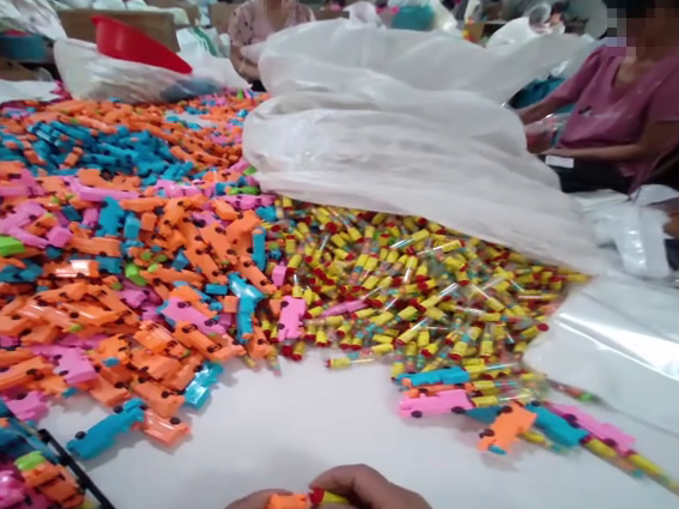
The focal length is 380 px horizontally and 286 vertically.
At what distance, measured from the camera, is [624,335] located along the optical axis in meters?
0.500

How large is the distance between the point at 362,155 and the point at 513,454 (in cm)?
56.3

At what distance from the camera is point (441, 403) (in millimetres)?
380

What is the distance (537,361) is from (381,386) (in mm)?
193

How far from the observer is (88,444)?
300 mm

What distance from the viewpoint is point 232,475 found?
29.8 cm

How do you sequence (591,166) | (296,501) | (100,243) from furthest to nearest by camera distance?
(591,166) > (100,243) > (296,501)

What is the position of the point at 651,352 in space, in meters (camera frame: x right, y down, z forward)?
(0.394, 0.166, 0.489)

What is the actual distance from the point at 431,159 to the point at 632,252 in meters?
0.467

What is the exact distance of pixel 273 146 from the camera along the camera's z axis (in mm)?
652

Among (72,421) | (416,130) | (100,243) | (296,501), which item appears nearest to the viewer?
(296,501)

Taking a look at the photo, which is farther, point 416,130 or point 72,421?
point 416,130

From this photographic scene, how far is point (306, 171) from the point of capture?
1.941ft

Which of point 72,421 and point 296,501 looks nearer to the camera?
point 296,501

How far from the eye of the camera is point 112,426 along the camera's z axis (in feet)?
1.021

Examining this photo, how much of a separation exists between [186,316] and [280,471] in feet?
0.802

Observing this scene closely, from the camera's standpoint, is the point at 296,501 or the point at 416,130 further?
the point at 416,130

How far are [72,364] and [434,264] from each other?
1.522 feet

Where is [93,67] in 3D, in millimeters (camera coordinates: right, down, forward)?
(-882, -854, 1511)

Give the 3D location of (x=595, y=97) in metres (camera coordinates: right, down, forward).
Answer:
(0.755, -0.593, 1.363)

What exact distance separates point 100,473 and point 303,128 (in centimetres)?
66.5

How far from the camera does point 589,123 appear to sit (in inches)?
53.63

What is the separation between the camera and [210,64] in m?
1.783
